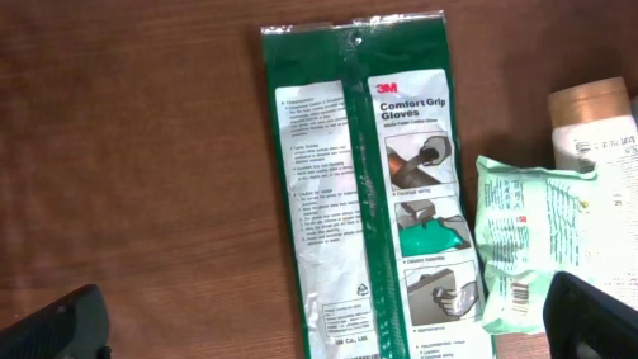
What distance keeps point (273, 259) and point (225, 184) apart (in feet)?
0.219

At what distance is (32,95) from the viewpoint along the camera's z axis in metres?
0.313

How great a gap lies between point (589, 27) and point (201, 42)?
313mm

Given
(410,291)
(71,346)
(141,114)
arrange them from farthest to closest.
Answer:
(141,114) → (410,291) → (71,346)

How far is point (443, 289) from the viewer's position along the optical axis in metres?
0.292

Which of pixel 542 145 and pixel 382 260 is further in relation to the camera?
pixel 542 145

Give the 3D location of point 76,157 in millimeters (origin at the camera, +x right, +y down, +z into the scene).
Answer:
(-184, -17, 311)

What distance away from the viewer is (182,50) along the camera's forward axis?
31.8 cm

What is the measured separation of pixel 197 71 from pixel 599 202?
0.304 m

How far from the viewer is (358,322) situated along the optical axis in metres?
0.290

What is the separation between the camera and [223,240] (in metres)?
0.310

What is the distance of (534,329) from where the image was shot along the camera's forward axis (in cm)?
28.9

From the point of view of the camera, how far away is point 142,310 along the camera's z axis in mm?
305

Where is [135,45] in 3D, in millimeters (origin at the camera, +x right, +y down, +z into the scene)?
(-145, -106, 317)

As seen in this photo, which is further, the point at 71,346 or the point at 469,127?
the point at 469,127

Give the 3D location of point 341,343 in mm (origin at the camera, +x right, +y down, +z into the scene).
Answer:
(16, 113, 289)

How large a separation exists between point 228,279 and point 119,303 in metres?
0.082

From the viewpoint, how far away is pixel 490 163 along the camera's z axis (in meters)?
0.292

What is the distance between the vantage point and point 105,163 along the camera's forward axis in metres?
0.311

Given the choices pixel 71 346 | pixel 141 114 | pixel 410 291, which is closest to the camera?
pixel 71 346

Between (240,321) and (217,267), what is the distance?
4.3cm

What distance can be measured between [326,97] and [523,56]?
0.535ft
